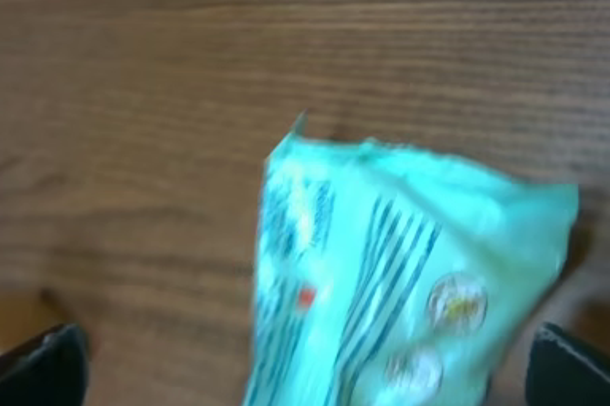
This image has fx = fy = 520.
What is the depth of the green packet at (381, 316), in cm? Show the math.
Real size ≈ 6.3 cm
Edge pixels: (256, 284), (503, 347)
Size in the image = √((503 − 256)² + (347 − 284)²) = 255 px
Depth = focal length × real size ÷ size in the image = 520 × 6.3 ÷ 255 = 12.8 cm
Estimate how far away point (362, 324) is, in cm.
12.2
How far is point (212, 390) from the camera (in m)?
0.179
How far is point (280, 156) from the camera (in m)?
0.143
